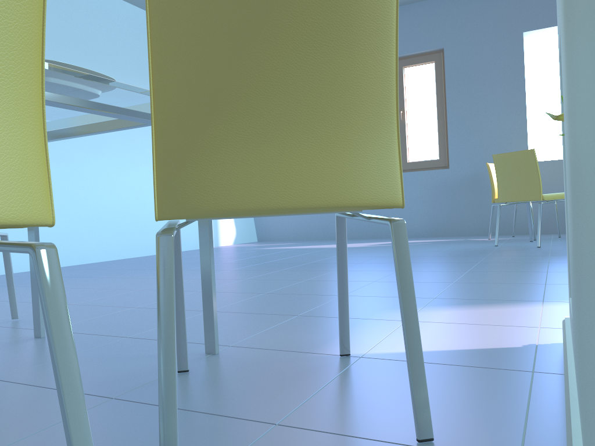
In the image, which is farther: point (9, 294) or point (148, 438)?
point (9, 294)

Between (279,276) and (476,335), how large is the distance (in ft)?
5.02

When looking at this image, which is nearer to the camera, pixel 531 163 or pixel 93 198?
pixel 531 163

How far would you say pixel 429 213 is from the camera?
5497mm

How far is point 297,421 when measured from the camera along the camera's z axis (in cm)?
82

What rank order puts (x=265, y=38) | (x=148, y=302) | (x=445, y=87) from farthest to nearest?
(x=445, y=87) → (x=148, y=302) → (x=265, y=38)

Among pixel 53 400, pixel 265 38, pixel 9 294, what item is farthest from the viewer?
pixel 9 294

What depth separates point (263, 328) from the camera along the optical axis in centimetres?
150

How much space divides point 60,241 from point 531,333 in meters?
3.74

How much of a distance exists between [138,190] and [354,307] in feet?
11.6

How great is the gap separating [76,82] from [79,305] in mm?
1423

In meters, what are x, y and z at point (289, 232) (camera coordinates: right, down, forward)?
(-0.10, 0.12, 6.27)

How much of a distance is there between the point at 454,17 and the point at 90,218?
407 cm

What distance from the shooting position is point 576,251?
0.51 meters

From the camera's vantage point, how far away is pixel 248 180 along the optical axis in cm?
71

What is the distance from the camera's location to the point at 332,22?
2.30 ft

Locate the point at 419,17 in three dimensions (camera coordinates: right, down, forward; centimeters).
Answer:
(130, -218, 546)

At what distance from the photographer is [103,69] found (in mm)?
4657

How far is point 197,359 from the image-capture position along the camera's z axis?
1.21 m

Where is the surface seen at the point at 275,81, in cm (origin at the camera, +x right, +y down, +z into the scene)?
(-3, -19, 70)

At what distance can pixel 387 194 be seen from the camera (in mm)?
753

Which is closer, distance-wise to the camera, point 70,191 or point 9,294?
point 9,294

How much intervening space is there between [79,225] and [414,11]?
4.00 metres
